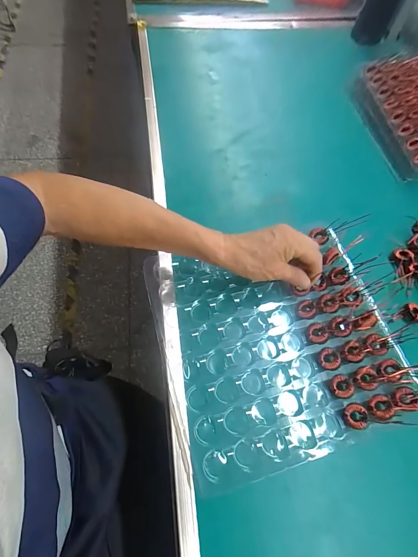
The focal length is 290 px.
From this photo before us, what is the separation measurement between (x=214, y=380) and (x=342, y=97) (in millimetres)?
623

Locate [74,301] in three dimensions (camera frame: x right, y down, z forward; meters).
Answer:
(-0.535, 0.095, 1.107)

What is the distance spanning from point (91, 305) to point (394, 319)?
1.012 meters

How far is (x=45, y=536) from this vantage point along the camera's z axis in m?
0.245

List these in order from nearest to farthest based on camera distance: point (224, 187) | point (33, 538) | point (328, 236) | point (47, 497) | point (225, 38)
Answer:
point (33, 538) < point (47, 497) < point (328, 236) < point (224, 187) < point (225, 38)

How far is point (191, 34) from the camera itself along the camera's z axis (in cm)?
68.7

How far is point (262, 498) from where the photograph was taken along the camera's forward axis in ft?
0.951

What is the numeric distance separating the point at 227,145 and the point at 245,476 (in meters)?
0.511

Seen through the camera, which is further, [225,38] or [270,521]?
[225,38]

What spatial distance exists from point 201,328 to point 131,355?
767mm

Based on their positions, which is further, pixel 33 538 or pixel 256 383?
pixel 256 383

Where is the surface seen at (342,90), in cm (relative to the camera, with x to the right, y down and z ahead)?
(27.4, -38.8, 62.1)

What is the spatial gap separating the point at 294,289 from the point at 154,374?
0.785m

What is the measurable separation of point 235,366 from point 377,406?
0.170 metres

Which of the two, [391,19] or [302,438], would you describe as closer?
[302,438]

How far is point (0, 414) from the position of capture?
0.227 metres

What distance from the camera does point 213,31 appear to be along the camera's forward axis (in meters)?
0.709

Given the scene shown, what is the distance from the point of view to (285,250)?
0.333 meters

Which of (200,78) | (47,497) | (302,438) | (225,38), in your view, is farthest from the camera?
(225,38)

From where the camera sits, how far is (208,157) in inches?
20.16

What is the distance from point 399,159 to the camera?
0.523m

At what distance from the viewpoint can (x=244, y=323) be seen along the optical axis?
0.367 m

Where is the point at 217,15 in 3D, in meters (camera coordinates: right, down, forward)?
(0.019, -0.661, 0.753)
